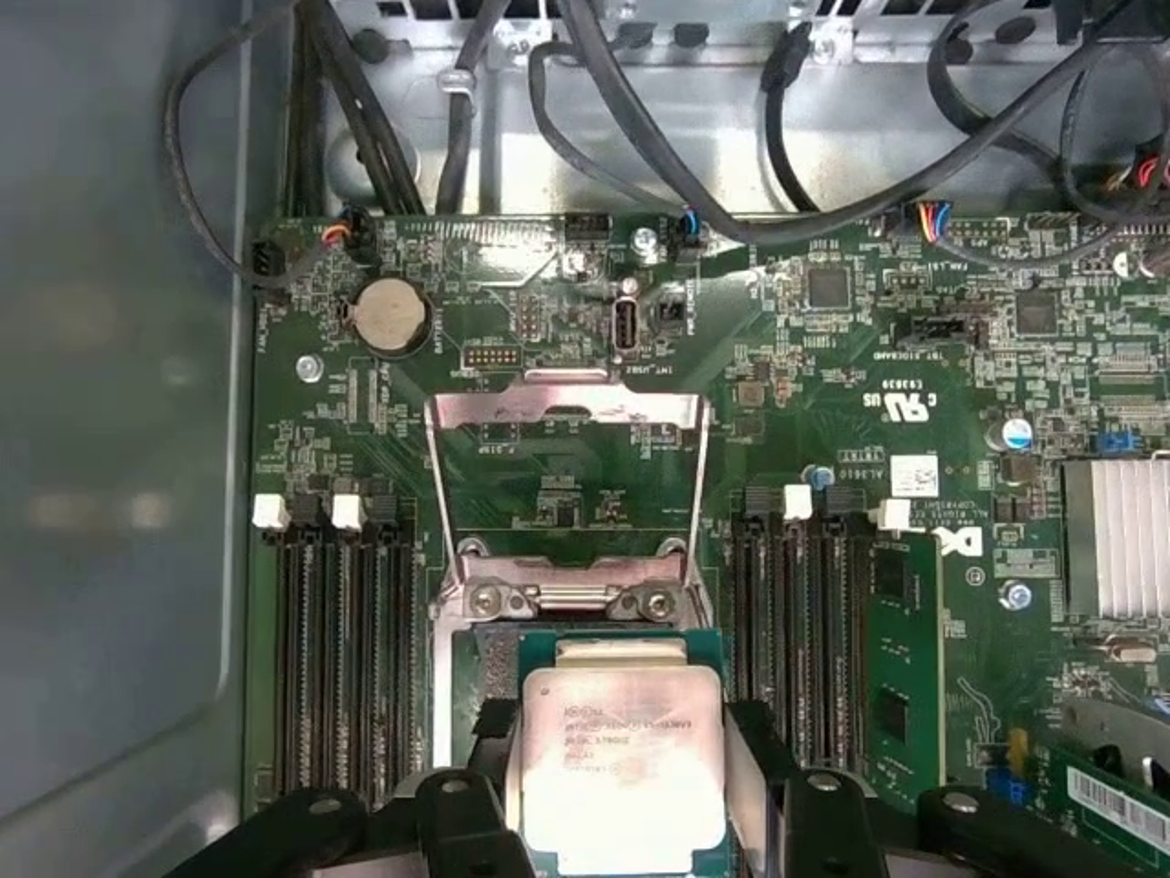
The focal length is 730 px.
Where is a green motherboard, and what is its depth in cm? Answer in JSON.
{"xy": [911, 622], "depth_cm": 17.2}
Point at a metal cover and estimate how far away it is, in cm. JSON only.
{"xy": [618, 741], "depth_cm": 15.3}
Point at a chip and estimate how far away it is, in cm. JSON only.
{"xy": [827, 282], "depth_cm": 20.3}
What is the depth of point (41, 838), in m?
0.13
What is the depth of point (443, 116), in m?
0.23
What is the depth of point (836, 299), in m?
0.20
